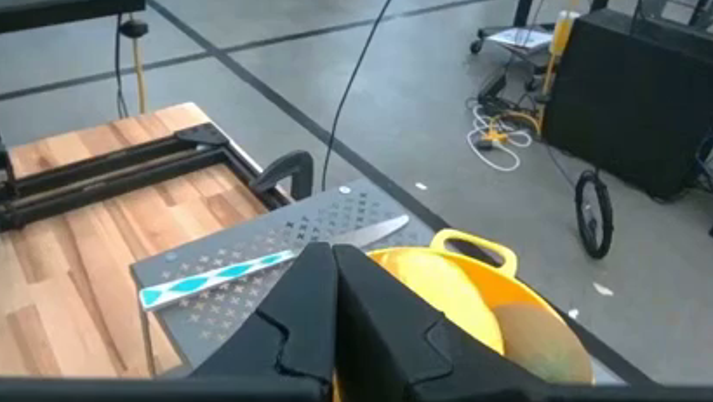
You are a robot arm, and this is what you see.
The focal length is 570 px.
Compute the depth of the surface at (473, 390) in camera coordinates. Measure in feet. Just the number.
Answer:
0.2
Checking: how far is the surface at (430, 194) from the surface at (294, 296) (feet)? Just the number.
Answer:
7.4
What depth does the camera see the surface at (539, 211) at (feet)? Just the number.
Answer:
7.6
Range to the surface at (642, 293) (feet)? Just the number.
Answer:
6.6
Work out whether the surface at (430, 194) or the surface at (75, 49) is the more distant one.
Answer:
surface at (75, 49)
